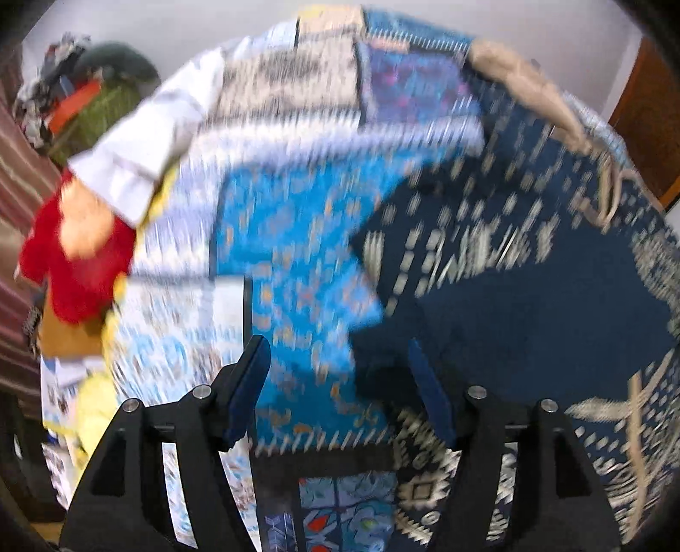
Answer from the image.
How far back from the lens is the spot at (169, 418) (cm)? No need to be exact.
6 cm

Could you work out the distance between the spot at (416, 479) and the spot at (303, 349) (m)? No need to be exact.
0.14 m

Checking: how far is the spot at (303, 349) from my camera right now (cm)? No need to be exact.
19 cm

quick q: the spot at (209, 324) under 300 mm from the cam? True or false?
true

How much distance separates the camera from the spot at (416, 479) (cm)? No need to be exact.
15 cm

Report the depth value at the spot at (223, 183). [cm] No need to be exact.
23 cm

